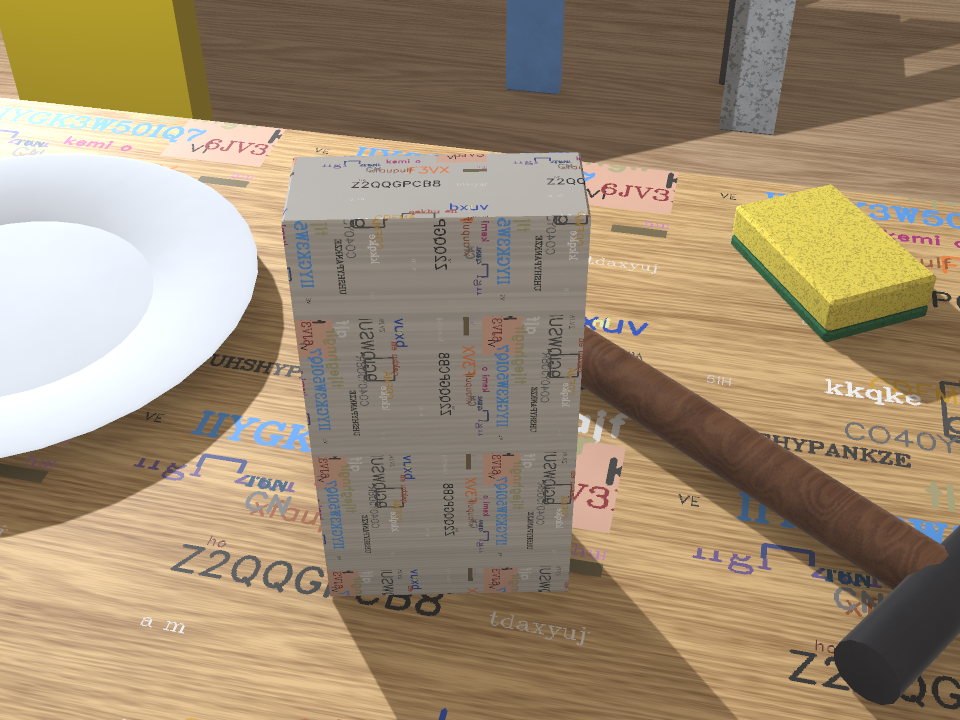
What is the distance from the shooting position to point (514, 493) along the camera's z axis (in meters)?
0.440

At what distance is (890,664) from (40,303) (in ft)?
1.411

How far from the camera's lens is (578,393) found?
410 mm

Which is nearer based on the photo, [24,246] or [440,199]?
[440,199]

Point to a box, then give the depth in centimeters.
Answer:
(441, 365), 40.1 centimeters

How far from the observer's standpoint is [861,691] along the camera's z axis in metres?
0.438

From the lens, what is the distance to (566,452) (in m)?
0.427

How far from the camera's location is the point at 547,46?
2.604 m

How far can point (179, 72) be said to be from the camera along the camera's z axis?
201.5cm

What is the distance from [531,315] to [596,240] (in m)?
0.281

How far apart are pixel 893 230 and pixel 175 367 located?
1.266ft

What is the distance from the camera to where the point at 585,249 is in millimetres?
372

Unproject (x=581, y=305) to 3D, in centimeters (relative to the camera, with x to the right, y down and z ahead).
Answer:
(3.2, -1.7, 38.6)

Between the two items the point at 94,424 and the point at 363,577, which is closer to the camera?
the point at 363,577

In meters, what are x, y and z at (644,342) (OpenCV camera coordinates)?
(0.080, -0.008, 0.594)

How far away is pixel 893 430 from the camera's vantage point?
0.545 m

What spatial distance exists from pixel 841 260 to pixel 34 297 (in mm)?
402
